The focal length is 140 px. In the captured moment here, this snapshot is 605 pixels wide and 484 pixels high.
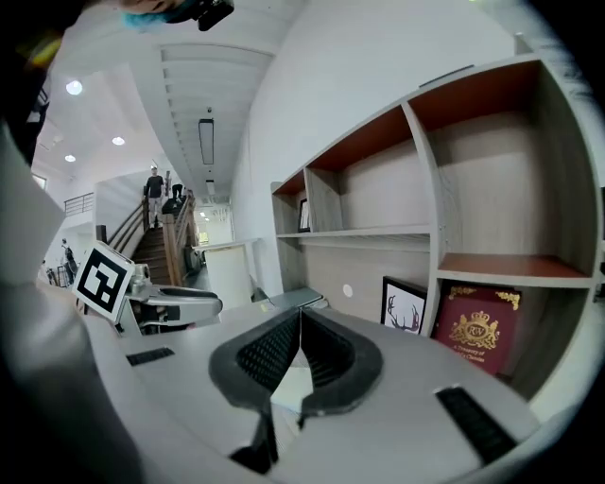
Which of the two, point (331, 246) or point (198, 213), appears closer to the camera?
point (331, 246)

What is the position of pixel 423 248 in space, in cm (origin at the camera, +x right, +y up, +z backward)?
(26.5, -1.6, -26.2)

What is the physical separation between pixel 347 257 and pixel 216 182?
412.1 centimetres

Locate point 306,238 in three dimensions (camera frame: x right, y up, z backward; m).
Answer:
(0.014, 0.010, -0.664)

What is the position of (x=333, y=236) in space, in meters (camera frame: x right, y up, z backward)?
(0.107, 0.015, -0.508)

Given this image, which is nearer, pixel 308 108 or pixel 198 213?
pixel 308 108

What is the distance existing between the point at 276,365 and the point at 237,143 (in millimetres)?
2865

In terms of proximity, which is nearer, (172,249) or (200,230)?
(172,249)

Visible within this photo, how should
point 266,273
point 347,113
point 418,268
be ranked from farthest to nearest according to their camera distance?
point 266,273 → point 347,113 → point 418,268

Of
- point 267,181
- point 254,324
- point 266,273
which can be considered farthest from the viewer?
point 266,273

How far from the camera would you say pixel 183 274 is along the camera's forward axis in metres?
2.422

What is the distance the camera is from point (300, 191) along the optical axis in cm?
66.5

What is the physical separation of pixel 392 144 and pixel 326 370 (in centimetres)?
43.1

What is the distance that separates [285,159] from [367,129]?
0.621 metres

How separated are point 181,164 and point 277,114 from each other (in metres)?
2.758

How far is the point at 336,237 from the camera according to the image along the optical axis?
1.628 ft

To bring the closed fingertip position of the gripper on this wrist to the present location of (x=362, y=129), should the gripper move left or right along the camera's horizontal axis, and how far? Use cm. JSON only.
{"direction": "right", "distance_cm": 12.3}

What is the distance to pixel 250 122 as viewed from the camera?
1.348 metres

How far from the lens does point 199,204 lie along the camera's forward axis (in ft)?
10.703

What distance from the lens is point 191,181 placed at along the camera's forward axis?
2884 millimetres

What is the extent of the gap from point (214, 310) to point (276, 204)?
22.56 inches

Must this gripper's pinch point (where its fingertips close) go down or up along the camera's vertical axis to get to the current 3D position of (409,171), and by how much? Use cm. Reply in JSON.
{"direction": "up", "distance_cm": 21.5}

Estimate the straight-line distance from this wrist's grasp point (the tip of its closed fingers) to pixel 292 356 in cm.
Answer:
3.9

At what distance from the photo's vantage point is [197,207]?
3.225 meters

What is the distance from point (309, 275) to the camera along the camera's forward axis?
0.701 meters

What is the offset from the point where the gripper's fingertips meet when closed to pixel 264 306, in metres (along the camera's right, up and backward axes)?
(-0.177, -0.253, -0.507)

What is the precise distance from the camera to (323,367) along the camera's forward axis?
0.075m
